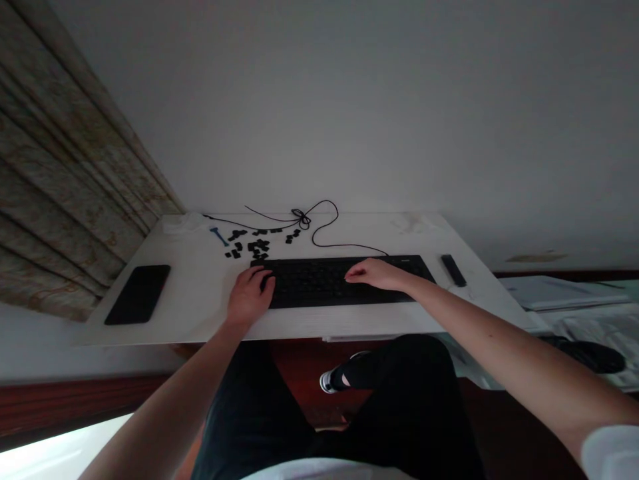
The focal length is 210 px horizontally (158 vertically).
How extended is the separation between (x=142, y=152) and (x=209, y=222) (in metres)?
0.252

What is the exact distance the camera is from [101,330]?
353 mm

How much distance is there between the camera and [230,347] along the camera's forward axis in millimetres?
328

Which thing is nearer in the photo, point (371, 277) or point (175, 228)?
point (371, 277)

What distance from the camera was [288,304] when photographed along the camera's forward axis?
0.414 meters

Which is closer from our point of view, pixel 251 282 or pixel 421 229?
pixel 251 282

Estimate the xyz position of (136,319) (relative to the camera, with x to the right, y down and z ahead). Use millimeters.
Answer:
(-357, 205, 377)

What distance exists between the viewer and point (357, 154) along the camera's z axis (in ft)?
2.061

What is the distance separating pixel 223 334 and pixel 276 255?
0.251 m

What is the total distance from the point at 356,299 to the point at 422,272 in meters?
0.187

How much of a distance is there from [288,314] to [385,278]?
20.4 centimetres

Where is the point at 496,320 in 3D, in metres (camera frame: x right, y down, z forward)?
(0.229, 0.140, 0.292)

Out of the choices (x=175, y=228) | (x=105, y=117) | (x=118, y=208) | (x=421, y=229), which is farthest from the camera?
(x=421, y=229)

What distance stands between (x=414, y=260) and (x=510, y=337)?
0.275 meters

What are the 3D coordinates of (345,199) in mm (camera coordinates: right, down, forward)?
(77, -162, 633)

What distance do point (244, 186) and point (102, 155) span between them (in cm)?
29.6

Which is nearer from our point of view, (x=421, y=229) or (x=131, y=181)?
(x=131, y=181)

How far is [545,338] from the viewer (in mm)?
531

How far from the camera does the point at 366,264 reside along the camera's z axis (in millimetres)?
426

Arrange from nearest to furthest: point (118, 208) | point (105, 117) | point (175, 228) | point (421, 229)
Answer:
point (105, 117)
point (118, 208)
point (175, 228)
point (421, 229)

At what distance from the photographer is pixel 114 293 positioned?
40.3 cm

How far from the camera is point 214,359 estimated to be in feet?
1.010

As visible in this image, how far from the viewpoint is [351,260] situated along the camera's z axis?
1.705ft
